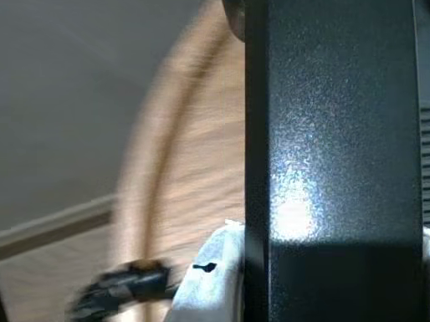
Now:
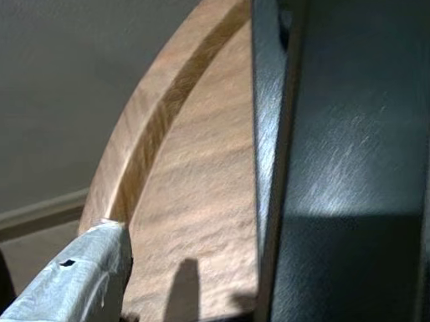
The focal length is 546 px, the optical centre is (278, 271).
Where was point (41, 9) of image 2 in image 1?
[49, 23]
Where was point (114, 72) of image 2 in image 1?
[110, 84]
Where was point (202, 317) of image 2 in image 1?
hidden
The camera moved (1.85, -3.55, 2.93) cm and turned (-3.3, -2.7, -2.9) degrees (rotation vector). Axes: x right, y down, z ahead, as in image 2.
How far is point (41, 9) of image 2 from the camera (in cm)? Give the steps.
Same point in image 1: (49, 23)
Lens distortion: small
Corrected for the turn = (49, 23) rotated by (3.3, 2.7, 2.9) degrees = (86, -22)
Parallax in x = 86 - 41 = 45 px
Pixels from centre = 86 - 278 = -192 px
Depth = (focal length * move right - pixels from centre * move ahead) / parallax = (546 * 1.85 - (-192) * 2.93) / 45 = (1010.1 - (-562.56)) / 45 = 1572.66 / 45 = 34.9 cm
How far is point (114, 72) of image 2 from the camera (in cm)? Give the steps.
Same point in image 1: (110, 84)
Lens distortion: small
Corrected for the turn = (110, 84) rotated by (3.3, 2.7, 2.9) degrees = (145, 43)
Parallax in x = 145 - 114 = 31 px
Pixels from centre = 145 - 278 = -133 px
Depth = (focal length * move right - pixels from centre * move ahead) / parallax = (546 * 1.85 - (-133) * 2.93) / 31 = (1010.1 - (-389.69)) / 31 = 1399.79 / 31 = 45.2 cm
